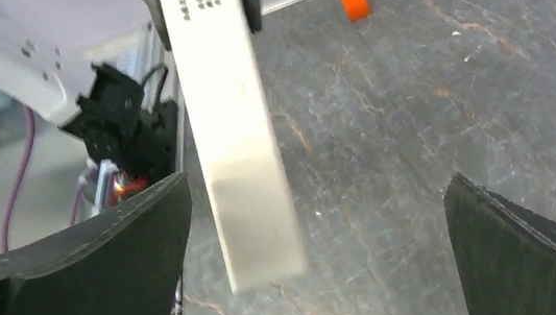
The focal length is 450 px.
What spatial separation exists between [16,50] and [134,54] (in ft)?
1.118

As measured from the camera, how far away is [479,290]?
0.114m

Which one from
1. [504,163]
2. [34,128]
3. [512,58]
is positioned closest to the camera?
[504,163]

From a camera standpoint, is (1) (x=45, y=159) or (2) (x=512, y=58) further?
(1) (x=45, y=159)

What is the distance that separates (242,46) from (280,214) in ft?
0.209

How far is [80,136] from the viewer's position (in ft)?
1.684

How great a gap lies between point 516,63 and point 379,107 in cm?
16.6

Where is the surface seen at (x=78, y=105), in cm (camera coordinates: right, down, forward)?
(-20.1, -5.3, 47.7)

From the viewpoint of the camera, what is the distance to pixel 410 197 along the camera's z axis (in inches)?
17.95

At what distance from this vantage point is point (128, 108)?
0.519 meters

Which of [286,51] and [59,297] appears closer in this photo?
[59,297]

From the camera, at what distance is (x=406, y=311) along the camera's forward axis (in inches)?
15.81

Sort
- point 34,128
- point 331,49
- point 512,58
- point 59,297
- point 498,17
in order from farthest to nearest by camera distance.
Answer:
point 34,128 > point 331,49 > point 498,17 > point 512,58 > point 59,297

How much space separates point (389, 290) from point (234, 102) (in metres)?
0.313

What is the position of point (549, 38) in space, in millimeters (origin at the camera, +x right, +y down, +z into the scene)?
(317, -139, 489)

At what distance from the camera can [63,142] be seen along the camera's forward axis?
71.7 cm

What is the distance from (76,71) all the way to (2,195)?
323 millimetres

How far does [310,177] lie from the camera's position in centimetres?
51.6

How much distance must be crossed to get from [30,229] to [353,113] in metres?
0.454

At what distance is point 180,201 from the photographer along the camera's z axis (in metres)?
0.140

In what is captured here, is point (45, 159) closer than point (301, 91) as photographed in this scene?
No

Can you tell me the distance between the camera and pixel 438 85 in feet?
1.689

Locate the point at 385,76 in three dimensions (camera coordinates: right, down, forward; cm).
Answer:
(13.6, -10.2, 55.2)
